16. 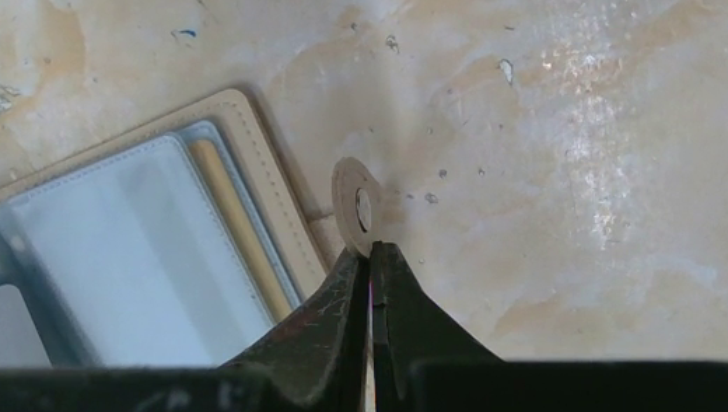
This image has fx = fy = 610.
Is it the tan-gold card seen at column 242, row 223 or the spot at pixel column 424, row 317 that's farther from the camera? the tan-gold card seen at column 242, row 223
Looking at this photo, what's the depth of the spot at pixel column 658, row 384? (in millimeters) ~33 millimetres
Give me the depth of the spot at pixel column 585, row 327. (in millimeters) ~173 millimetres
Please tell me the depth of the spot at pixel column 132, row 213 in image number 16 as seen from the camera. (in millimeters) ~174 millimetres
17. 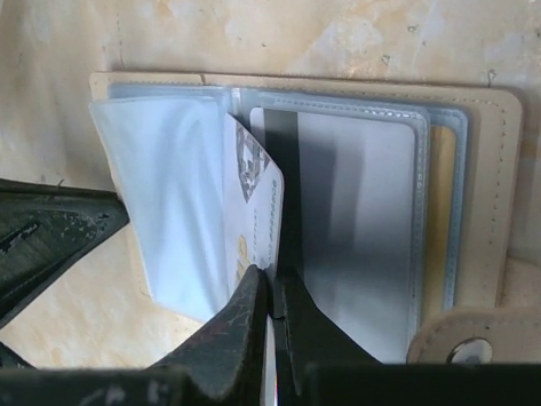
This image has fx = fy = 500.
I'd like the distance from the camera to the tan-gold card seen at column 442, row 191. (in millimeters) ~124 millimetres
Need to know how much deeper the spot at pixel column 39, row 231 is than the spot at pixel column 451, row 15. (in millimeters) ~92 millimetres
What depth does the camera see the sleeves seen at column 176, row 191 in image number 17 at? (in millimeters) ~193 millimetres
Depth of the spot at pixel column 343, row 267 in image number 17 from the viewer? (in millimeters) ~150 millimetres
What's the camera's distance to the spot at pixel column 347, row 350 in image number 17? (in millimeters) ~83 millimetres
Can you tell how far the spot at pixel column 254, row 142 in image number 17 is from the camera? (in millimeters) ~148 millimetres
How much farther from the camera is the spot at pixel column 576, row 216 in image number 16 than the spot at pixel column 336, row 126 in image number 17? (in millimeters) 26 millimetres
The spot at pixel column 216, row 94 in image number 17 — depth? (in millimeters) ~165 millimetres
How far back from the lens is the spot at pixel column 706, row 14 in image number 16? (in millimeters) ~144 millimetres
